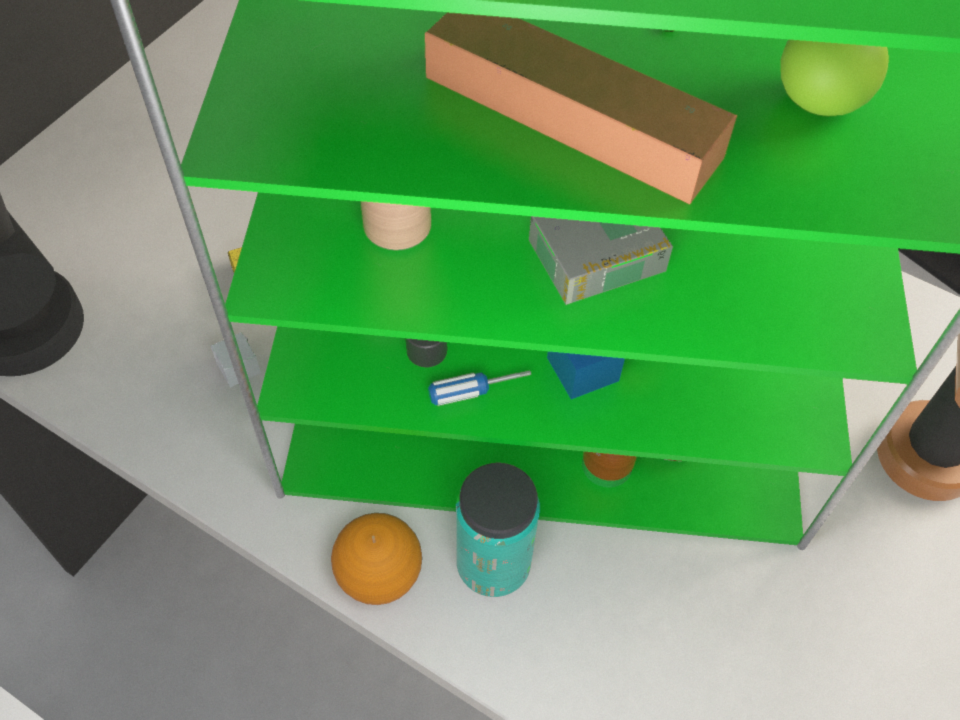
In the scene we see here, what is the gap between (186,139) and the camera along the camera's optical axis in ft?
4.223

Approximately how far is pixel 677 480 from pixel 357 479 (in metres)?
0.319

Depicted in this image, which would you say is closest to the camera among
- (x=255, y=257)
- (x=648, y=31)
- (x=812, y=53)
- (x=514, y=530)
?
(x=812, y=53)

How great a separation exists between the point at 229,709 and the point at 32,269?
0.982m

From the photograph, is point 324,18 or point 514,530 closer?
point 324,18

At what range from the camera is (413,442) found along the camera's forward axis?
3.441ft

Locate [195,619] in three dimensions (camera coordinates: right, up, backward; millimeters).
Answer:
(-497, -454, -1807)

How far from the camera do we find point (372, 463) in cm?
103.5

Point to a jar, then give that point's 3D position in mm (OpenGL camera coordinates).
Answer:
(496, 529), at (14, -139, -849)

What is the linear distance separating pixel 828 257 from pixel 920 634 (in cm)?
39.0

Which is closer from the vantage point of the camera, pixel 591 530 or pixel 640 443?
pixel 640 443

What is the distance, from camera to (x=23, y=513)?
1.628m

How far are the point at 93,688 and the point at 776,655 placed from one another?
124.9 cm

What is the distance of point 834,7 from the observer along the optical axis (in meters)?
0.516

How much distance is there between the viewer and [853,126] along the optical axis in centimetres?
68.0

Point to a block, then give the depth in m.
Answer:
(226, 364), 1.064 m

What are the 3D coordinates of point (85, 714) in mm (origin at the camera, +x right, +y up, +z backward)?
(-655, -588, -1715)

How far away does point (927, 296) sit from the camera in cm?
117.4

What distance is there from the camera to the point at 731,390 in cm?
91.5
